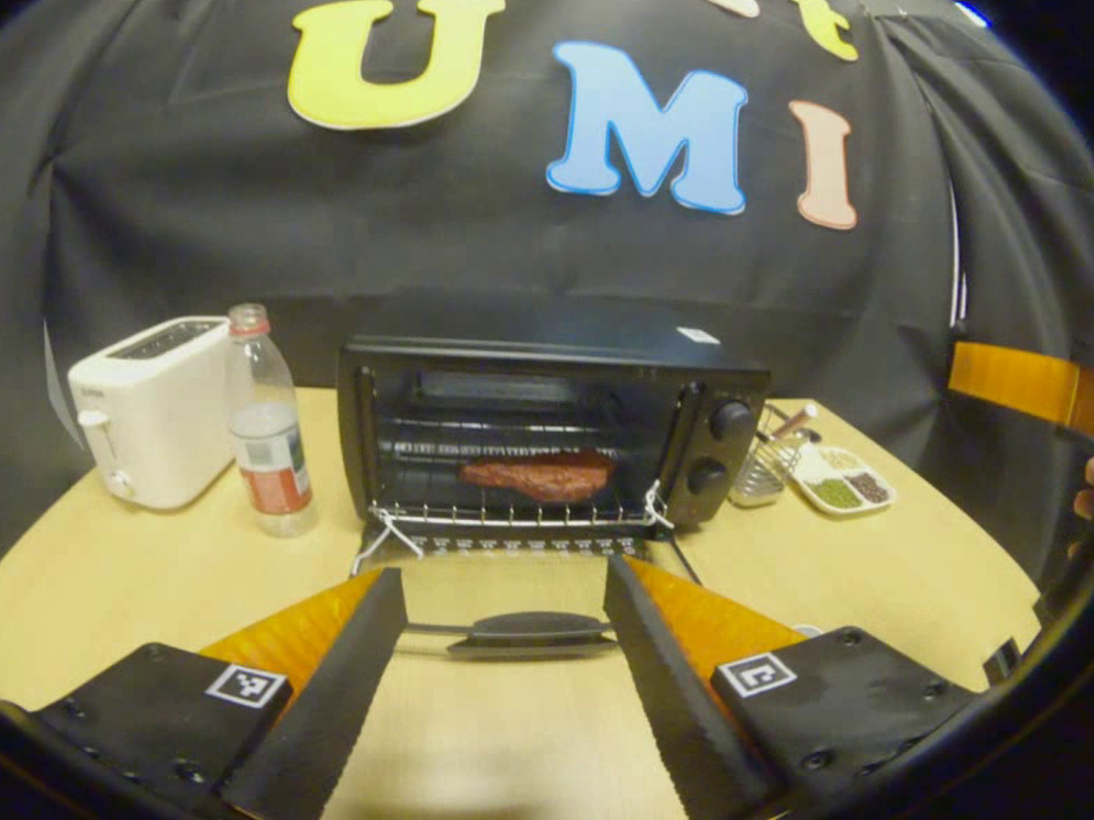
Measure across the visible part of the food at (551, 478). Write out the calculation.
True size ≈ 12.7 cm
Edge pixels: (475, 485), (610, 474)
Apparent size = √((610 − 475)² + (485 − 474)²) = 135 px
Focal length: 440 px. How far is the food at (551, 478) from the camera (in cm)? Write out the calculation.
Distance from the camera = focal length × true size ÷ apparent size = 440 × 12.7 ÷ 135 = 41.4 cm
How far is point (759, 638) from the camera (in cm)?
7.6
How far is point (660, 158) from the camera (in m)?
0.587
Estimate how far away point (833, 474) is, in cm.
47.5
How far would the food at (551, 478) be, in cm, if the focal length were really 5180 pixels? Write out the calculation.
Distance from the camera = focal length × true size ÷ apparent size = 5180 × 12.7 ÷ 135 = 487.3 cm
